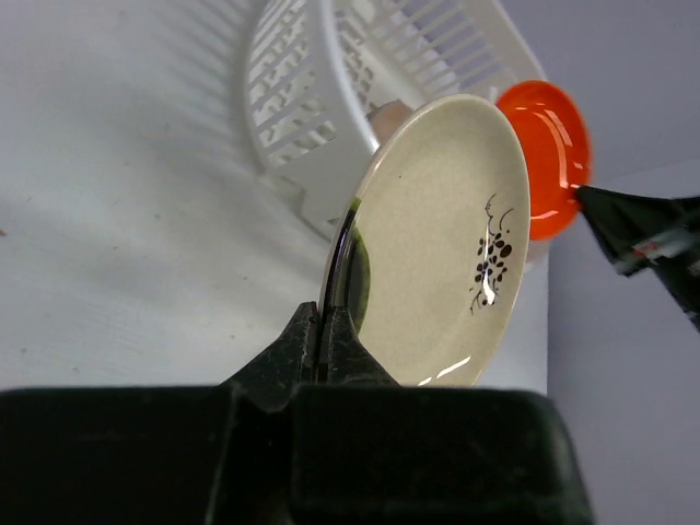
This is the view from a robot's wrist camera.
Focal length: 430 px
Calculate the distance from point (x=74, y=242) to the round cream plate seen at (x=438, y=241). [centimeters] 26.4 cm
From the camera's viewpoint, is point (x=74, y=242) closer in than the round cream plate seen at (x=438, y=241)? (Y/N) N
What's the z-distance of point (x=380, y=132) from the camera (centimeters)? 44.9 cm
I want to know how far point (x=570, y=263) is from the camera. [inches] 36.2 in
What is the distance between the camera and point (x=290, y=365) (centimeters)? 9.1 cm
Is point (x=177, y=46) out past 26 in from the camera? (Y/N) N
